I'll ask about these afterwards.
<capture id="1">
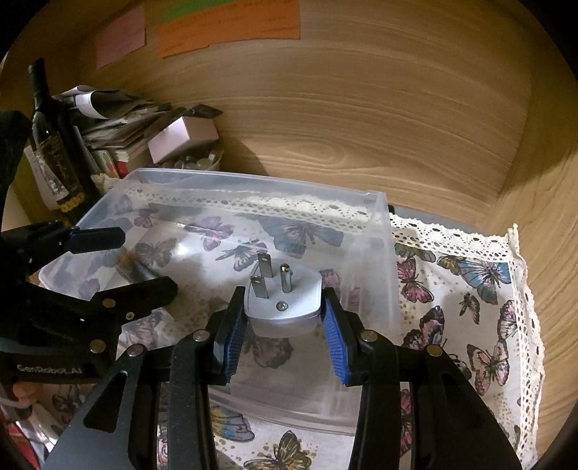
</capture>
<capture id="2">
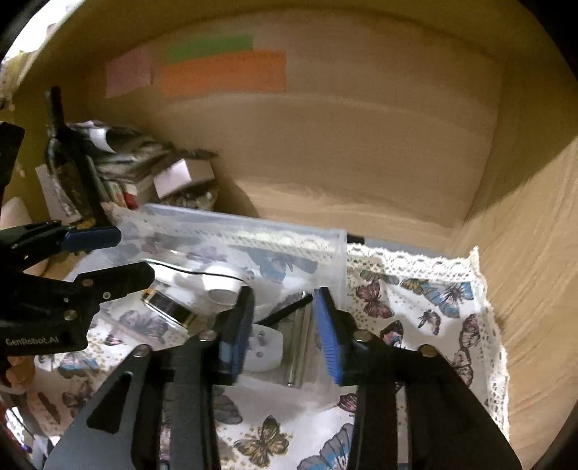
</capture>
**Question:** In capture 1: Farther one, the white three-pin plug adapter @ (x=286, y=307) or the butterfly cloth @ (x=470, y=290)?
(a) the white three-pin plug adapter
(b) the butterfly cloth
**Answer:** (b)

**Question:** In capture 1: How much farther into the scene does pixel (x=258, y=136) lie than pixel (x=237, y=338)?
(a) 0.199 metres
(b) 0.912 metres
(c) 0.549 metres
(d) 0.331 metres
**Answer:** (a)

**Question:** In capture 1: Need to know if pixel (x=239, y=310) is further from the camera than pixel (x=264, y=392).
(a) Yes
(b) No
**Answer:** (b)

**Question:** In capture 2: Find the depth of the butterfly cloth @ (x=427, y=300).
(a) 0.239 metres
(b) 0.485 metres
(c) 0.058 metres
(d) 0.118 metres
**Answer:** (a)

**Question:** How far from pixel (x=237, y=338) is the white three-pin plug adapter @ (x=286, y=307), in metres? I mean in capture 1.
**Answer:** 0.030 metres.

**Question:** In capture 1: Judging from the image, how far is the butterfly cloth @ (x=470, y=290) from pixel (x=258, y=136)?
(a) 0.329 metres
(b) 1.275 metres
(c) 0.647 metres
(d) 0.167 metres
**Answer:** (a)

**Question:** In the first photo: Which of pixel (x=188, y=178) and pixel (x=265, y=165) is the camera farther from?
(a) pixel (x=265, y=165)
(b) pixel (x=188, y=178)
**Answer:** (a)

